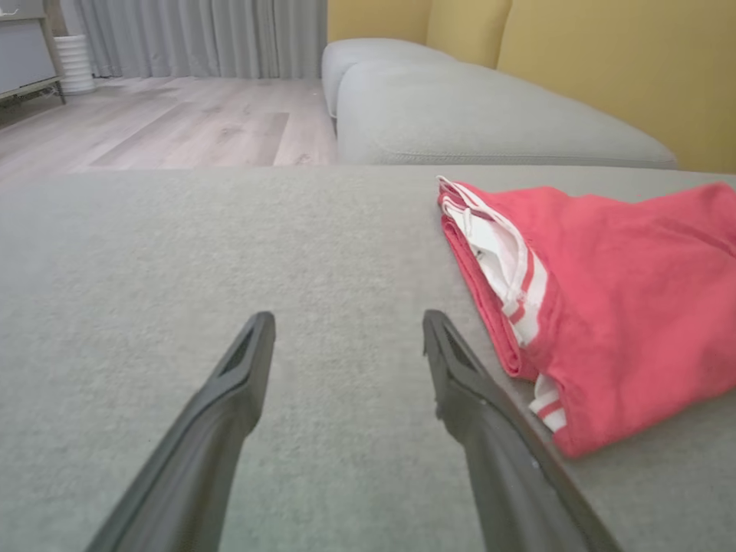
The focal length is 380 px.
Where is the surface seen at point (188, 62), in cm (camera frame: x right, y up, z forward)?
(-150.5, 179.4, 308.7)

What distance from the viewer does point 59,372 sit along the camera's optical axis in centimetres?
15.8

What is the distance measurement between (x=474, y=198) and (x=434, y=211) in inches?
1.94

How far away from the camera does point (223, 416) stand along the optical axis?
0.069 metres

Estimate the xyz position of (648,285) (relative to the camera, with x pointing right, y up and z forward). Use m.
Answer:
(0.143, -0.005, 0.195)

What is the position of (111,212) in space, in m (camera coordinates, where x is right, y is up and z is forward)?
(-0.204, 0.051, 0.286)

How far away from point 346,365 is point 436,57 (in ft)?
5.387

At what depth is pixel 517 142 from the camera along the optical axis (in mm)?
609

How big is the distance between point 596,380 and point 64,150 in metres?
2.024

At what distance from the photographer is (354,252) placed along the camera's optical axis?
0.789 ft

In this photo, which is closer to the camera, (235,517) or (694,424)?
(235,517)

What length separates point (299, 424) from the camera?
0.147 meters

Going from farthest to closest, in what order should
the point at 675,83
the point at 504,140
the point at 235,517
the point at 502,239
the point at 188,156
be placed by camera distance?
the point at 188,156
the point at 675,83
the point at 504,140
the point at 502,239
the point at 235,517

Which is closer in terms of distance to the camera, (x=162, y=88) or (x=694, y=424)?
(x=694, y=424)

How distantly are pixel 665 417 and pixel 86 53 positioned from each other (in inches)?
135.80

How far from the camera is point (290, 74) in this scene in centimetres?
321.9

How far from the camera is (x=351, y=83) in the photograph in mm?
1132

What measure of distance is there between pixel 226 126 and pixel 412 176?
185.2 centimetres

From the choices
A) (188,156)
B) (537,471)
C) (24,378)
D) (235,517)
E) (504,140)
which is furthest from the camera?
(188,156)

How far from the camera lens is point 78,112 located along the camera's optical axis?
2059mm

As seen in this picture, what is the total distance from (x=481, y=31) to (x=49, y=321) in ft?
6.106

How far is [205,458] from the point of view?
6.2cm

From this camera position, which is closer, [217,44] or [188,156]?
[188,156]
